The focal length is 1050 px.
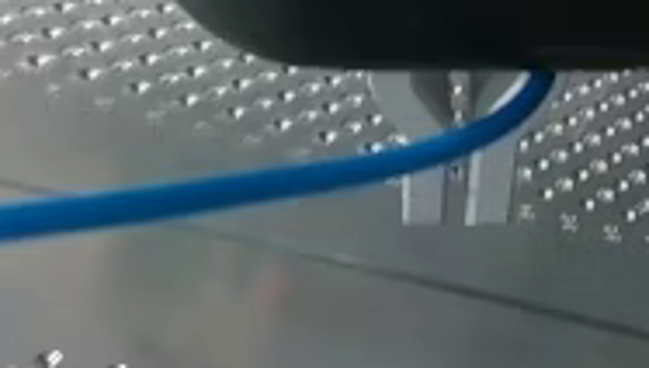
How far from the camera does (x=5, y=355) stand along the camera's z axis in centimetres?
32.0

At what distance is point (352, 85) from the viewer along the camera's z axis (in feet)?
1.550

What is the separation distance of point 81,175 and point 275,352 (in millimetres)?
98

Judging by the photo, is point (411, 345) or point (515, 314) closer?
point (411, 345)

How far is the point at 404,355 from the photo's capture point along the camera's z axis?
1.194 feet

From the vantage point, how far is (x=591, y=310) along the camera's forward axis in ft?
1.339

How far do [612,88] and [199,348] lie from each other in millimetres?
290

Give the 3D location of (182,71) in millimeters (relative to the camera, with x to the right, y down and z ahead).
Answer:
(-60, -47, 444)

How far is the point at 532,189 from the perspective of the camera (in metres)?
0.454

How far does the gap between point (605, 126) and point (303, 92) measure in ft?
0.509

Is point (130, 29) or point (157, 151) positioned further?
point (130, 29)

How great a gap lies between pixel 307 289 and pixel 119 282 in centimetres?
6.5

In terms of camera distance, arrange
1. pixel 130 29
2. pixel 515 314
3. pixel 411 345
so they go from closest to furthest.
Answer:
pixel 411 345 < pixel 515 314 < pixel 130 29

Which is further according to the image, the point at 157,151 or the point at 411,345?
the point at 157,151

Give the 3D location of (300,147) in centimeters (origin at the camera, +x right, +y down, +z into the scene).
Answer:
(-1.0, -1.5, 43.0)

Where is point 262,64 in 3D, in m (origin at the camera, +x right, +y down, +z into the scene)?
(-0.027, -0.053, 0.464)

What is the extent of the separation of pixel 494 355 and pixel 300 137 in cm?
12.2

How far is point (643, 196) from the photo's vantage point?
47.5cm

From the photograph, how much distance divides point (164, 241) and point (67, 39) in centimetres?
11.5

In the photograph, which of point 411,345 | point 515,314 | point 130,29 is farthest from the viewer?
point 130,29

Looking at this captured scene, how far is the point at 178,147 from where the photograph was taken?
0.409 meters

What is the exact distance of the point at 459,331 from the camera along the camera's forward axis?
1.246ft

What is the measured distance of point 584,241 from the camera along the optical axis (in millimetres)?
439
